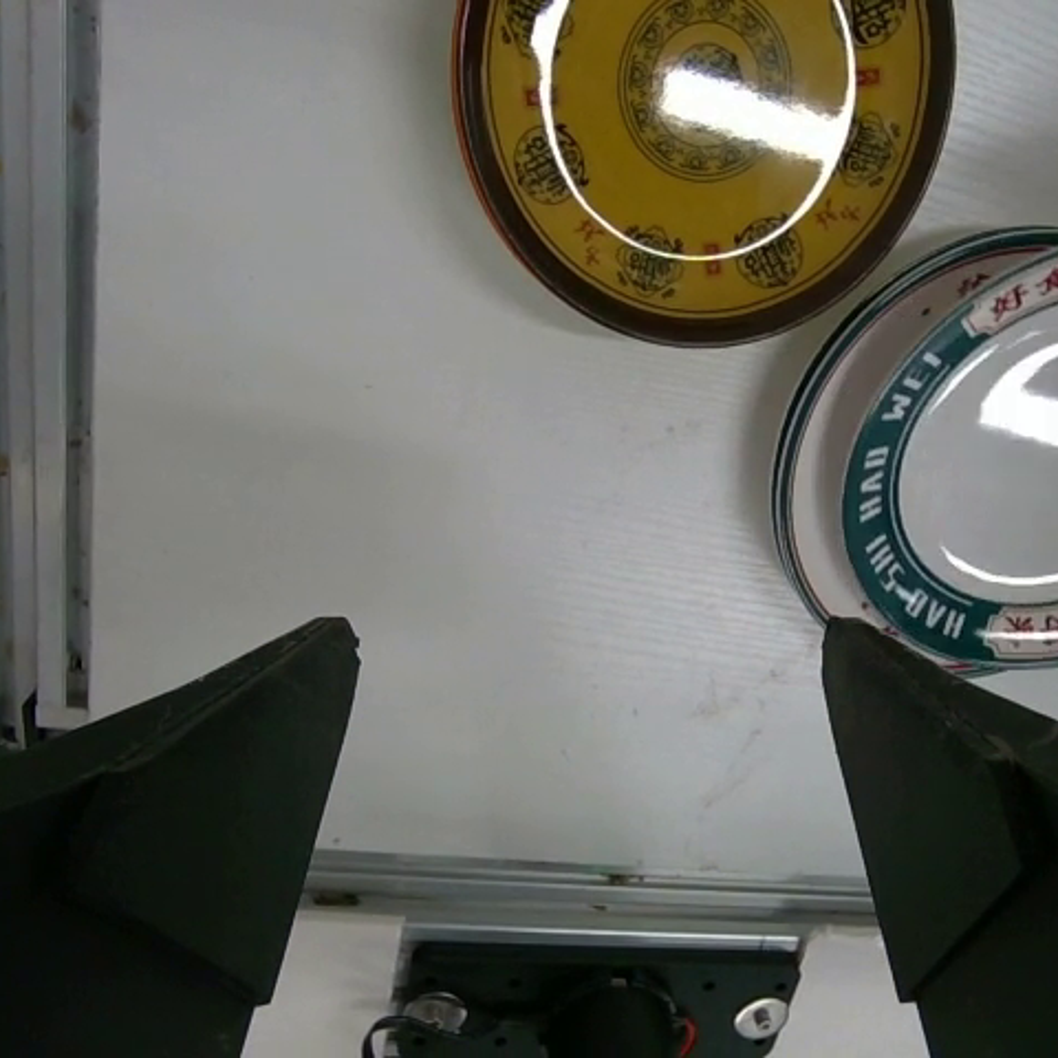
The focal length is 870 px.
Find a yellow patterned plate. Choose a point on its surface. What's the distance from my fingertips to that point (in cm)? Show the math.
Where the fingertips would meet: pixel (582, 635), depth ≈ 14.9 cm
Yellow patterned plate: pixel (702, 166), depth ≈ 27.0 cm
Forward = object depth - fingertip depth = 27.0 - 14.9 = 12.1 cm
Right of the fingertips ≈ 3.3 cm
Down from the fingertips ≈ -13.4 cm
Total distance = √(forward² + right² + down²) = √(12.1² + 3.3² + (-13.4)²) = 18.4 cm
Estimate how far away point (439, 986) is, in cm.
41.5
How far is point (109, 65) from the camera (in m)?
0.252
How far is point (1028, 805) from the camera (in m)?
0.075
